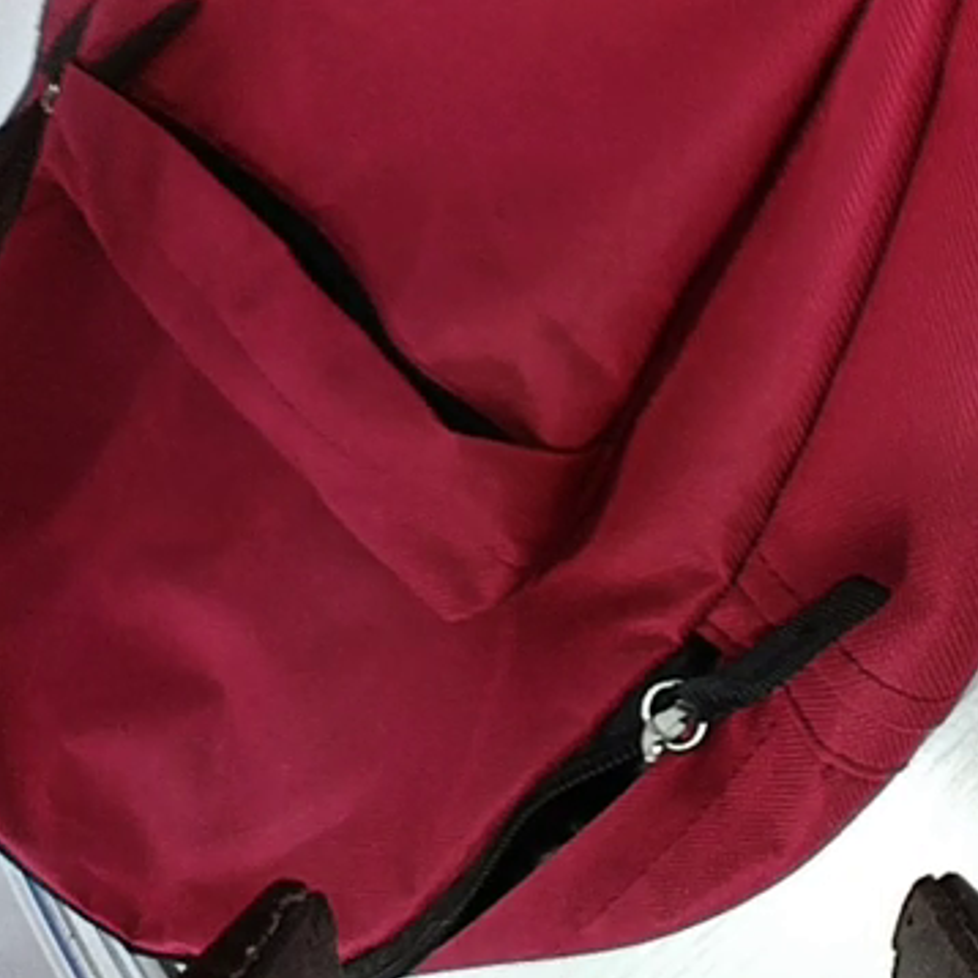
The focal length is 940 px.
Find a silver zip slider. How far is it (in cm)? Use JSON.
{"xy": [673, 730], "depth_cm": 16.0}
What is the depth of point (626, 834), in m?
0.173
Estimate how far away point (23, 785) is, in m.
0.228
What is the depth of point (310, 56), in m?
0.200
